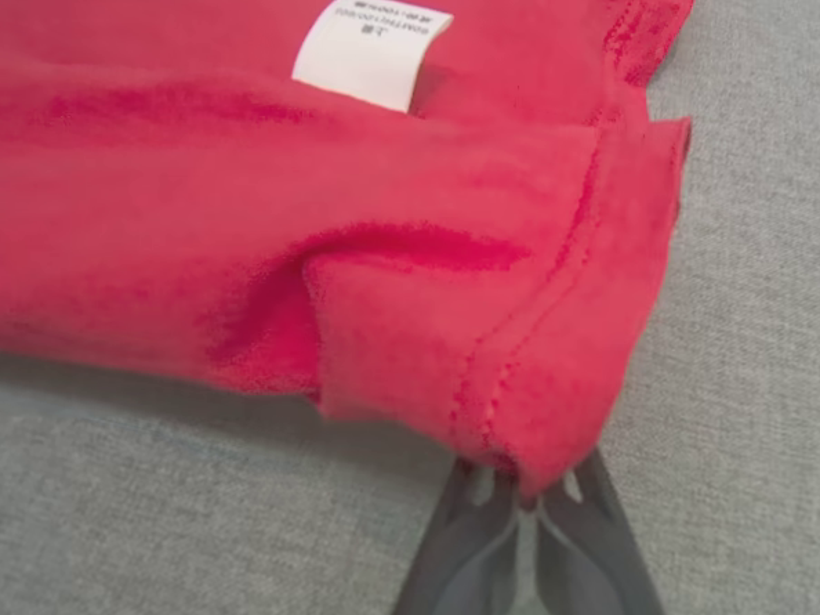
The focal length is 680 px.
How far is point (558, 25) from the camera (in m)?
0.18
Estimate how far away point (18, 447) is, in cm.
11.6
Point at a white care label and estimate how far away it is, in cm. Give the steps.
Location: (369, 38)
Endpoints: (311, 30), (420, 61)
Size in the image = √((420 − 311)² + (61 − 30)²) = 113 px
Real size ≈ 2.3 cm
Depth = focal length × real size / size in the image = 680 × 2.3 / 113 = 13.8 cm
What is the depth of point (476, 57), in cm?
16.9
